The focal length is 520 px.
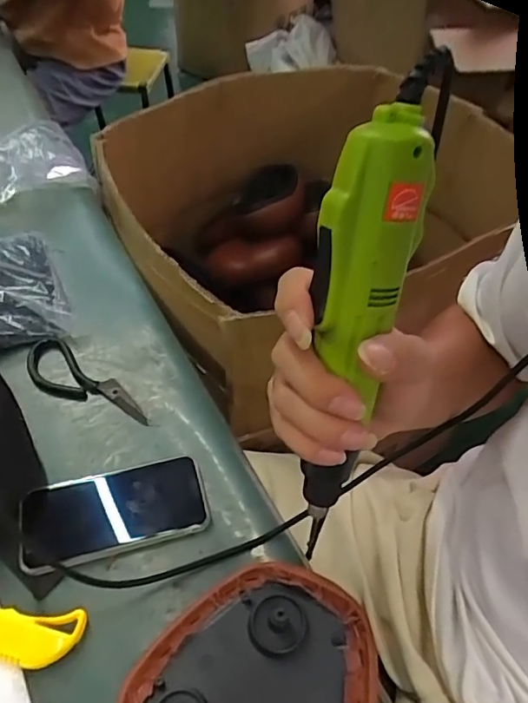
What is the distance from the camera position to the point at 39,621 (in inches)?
16.00

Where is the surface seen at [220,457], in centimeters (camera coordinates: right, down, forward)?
(-4.4, 10.7, 52.1)

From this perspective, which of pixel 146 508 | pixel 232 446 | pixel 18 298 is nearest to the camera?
pixel 146 508

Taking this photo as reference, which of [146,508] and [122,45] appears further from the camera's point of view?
[122,45]

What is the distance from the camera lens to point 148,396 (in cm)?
56.7

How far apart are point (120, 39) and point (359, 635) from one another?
64.82 inches

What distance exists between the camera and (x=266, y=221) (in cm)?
96.2

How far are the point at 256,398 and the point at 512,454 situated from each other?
313 mm

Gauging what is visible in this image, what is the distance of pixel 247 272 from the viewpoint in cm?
98.5

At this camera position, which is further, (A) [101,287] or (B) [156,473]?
(A) [101,287]

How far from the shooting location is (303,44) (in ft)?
8.142

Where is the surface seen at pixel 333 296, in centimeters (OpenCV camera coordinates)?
(3.6, -2.8, 26.6)

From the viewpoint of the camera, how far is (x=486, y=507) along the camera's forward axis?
0.450 meters

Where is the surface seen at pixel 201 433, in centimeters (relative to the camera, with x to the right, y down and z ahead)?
(-6.4, 8.5, 53.5)

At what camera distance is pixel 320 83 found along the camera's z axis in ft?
3.401

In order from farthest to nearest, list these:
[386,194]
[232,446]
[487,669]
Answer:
[232,446] > [487,669] > [386,194]

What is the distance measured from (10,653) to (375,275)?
1.282 feet

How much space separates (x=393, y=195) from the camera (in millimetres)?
242

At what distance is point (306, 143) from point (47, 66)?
0.807 m

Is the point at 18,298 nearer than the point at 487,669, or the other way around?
the point at 487,669

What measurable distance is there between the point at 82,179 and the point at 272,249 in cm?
35.2

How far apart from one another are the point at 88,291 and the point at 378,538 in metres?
0.456

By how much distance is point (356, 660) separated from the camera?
0.360m
